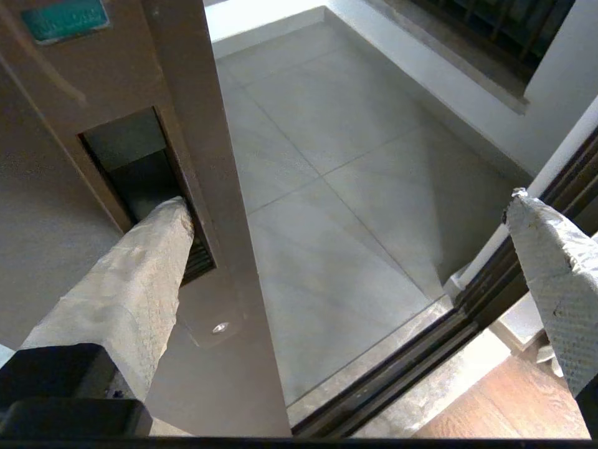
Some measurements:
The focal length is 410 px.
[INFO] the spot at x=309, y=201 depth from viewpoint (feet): 5
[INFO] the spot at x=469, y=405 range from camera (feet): 4
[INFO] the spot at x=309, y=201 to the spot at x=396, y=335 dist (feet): 2
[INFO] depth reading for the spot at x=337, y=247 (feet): 5
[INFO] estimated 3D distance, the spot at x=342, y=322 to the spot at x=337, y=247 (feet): 1
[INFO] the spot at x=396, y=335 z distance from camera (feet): 4
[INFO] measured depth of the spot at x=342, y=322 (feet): 4
